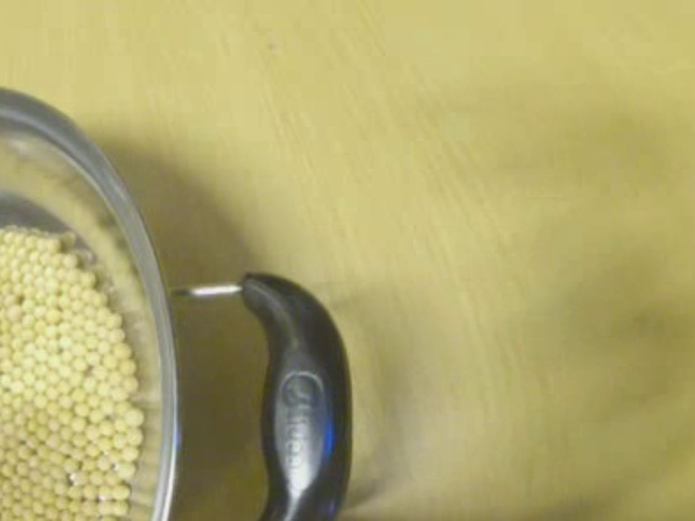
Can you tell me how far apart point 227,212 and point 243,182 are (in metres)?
0.017

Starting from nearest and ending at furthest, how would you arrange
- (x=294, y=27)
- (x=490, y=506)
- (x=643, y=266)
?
(x=490, y=506) < (x=643, y=266) < (x=294, y=27)

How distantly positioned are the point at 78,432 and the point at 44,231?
105 mm

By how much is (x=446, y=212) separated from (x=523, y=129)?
0.202 feet

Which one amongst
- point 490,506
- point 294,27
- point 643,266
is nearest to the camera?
point 490,506

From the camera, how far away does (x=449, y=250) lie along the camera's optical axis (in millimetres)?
220

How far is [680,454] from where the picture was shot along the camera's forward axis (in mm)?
184

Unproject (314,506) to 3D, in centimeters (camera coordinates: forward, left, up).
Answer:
(12.2, 0.6, -6.5)

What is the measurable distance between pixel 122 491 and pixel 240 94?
20.9 centimetres

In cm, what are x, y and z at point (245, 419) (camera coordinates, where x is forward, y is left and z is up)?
(20.0, 3.7, -6.8)

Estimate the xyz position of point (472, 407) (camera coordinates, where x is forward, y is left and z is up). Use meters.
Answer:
(0.197, -0.048, -0.059)

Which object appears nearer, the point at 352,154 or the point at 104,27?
the point at 352,154

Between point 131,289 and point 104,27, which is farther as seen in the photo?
point 104,27

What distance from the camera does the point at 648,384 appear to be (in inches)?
7.69

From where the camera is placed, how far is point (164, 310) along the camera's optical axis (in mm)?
140

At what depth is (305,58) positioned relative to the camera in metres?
0.264

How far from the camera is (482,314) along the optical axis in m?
0.210

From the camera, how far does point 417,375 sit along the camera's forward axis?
0.203 meters

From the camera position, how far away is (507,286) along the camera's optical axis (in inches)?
8.41

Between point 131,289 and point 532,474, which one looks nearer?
point 532,474

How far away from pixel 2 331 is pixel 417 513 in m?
0.197

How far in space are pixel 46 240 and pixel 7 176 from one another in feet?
0.126

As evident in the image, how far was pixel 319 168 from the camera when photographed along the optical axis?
23.9 cm
